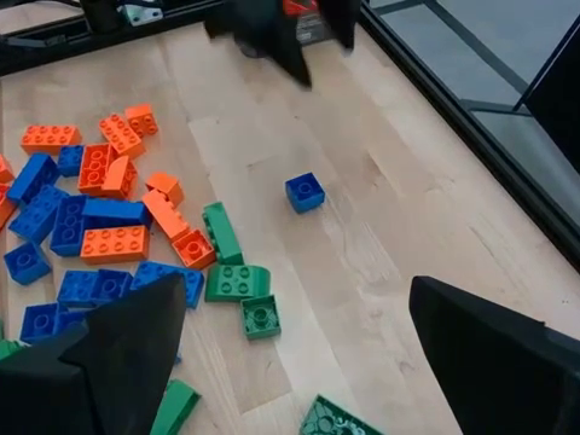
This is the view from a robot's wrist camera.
> Give me the range from the camera to the spot at pixel (x=418, y=35). In mm, please.
1999
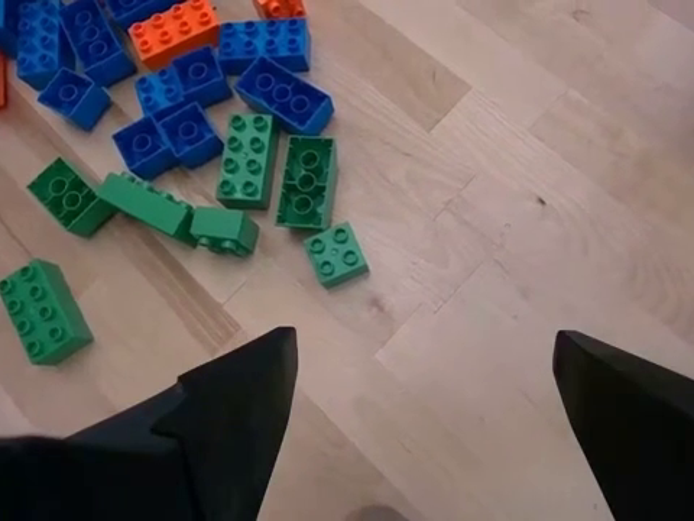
> Give me the range from the camera to the spot at pixel (x=249, y=61). In mm, please.
348
